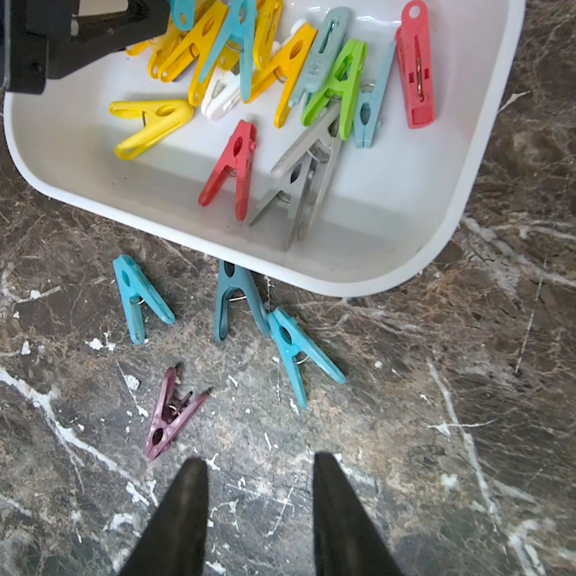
Work out how far left or right the white storage box at x=387, y=221 is from the claw. -> 7.3cm right
sideways + vertical offset from gripper axis to the red peg at x=412, y=34 -> 7.7cm right; 10.1cm up
Is the green clothespin at x=343, y=80 less than 10cm from where the fingers end? -> no
Quick one: fingertip distance to the purple clothespin at x=173, y=410? -> 16.3cm
Tell me the along-axis distance from the gripper's tips to the red peg at x=412, y=34. -> 15.7cm
If the hand keeps moving straight where it points, how far until the fingertips are level with the white storage box at x=387, y=221? -> 14.1cm
